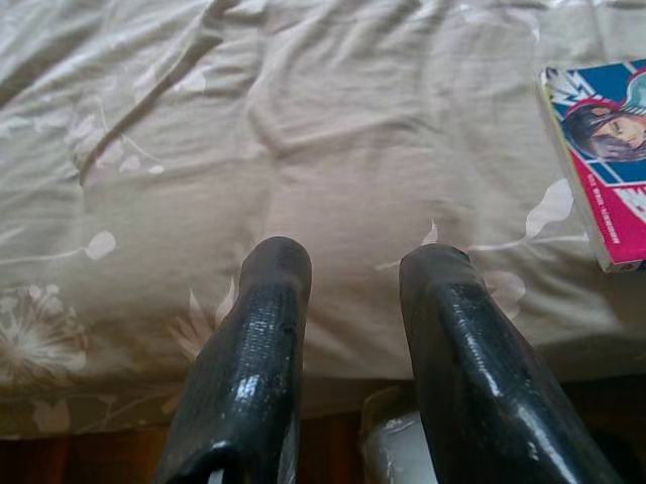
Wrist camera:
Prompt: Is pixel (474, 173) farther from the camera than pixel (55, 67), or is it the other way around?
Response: Pixel (55, 67), I'd say.

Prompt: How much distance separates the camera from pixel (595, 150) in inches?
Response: Roughly 10.5 inches from the viewpoint.

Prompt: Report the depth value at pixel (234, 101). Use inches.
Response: Depth: 12.6 inches.

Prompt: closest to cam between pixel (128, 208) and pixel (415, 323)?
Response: Closer: pixel (415, 323)

